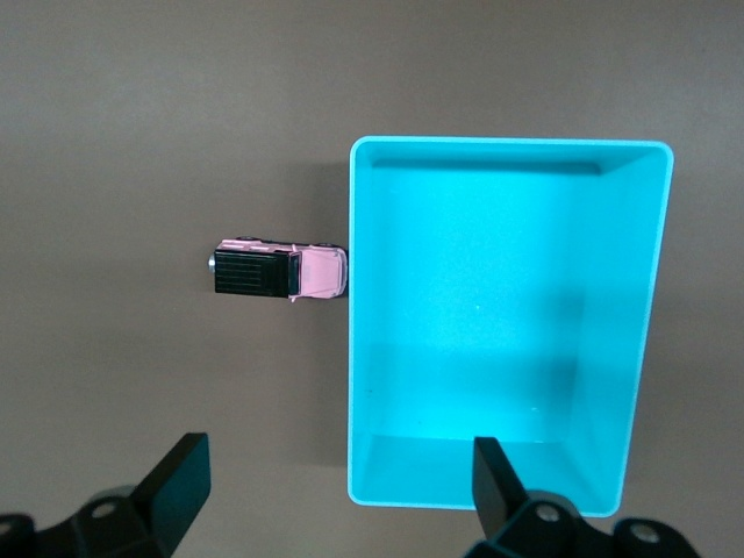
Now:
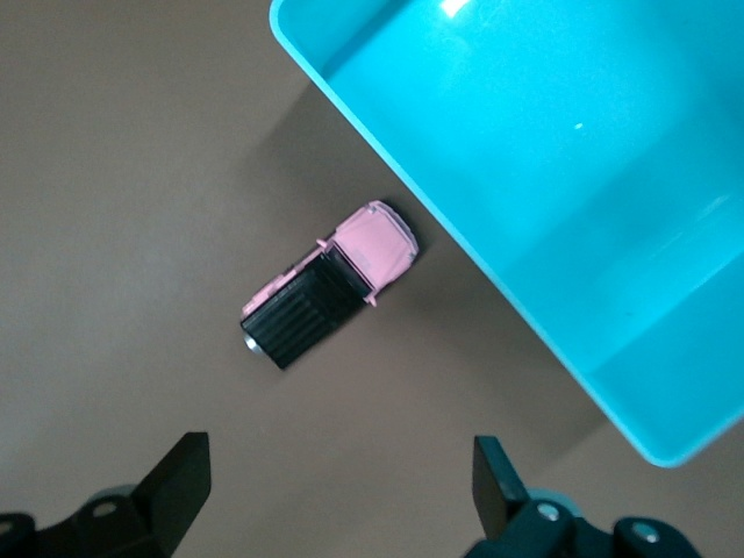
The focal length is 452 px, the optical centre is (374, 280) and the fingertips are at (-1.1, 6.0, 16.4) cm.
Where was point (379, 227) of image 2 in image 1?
[330, 265]
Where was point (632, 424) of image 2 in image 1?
[357, 474]
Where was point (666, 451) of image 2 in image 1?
[361, 496]
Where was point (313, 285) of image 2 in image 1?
[269, 265]
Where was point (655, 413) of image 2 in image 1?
[377, 478]
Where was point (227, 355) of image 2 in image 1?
[193, 252]
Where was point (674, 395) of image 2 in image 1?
[394, 477]
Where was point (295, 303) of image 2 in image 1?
[252, 266]
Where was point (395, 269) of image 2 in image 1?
[319, 293]
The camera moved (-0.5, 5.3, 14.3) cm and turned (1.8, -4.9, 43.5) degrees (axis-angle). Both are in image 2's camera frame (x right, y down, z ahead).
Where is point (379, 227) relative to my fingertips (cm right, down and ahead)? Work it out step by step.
Same point in image 1: (330, 265)
Lens distortion: small
Corrected for the turn = (330, 265) rotated by (-1.8, 4.9, -43.5) degrees = (372, 298)
Shift in y = 298 − 227 = 71 px
Pixels from centre = 298 − 280 = 18 px
Depth = (focal length × move down − pixels from centre × move ahead) ÷ shift = (452 × 5.3 − 18 × 14.3) ÷ 71 = (2395.6 − 257.4) ÷ 71 = 2138.2 ÷ 71 = 30.1 cm
Right of the camera = (x − centre x) × depth ÷ focal length = (379 − 374) × 30.1 ÷ 452 = 0.3 cm
Down from the camera = (y − centre y) × depth ÷ focal length = (227 − 280) × 30.1 ÷ 452 = -3.5 cm
From the fingertips = (right, down, depth) − fingertips = (0.3, -3.5, 30.1) − (-1.1, 6.0, 16.4) = (1.4, -9.5, 13.7) cm
Between the fingers? no
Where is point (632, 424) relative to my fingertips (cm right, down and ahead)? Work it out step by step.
Same point in image 1: (357, 474)
Lens distortion: small
Corrected for the turn = (357, 474) rotated by (-1.8, 4.9, -43.5) degrees = (539, 435)
Shift in x = 539 − 632 = -93 px
Pixels from centre = 539 − 374 = 165 px
Depth = (focal length × move right − pixels from centre × move ahead) ÷ shift = (452 × (-0.5) − 165 × 14.3) ÷ (-93) = (-226 − 2359.5) ÷ (-93) = -2585.5 ÷ (-93) = 27.8 cm
Right of the camera ≈ 16.1 cm
Down from the camera ≈ 9.0 cm
From the fingertips = (right, down, depth) − fingertips = (16.1, 9.0, 27.8) − (-1.1, 6.0, 16.4) = (17.2, 3.0, 11.4) cm
Between the fingers? no
